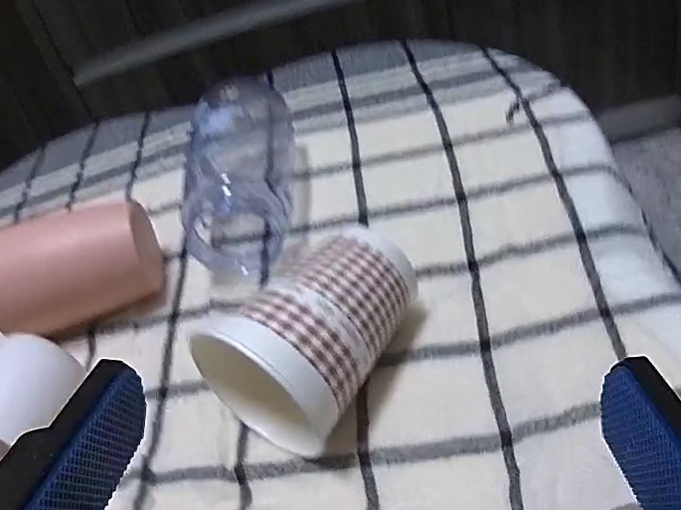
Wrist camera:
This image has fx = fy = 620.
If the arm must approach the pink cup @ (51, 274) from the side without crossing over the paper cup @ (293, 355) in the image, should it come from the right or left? left
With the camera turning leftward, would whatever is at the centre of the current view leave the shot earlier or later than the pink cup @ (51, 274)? earlier
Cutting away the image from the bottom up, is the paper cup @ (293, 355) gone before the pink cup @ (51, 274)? yes
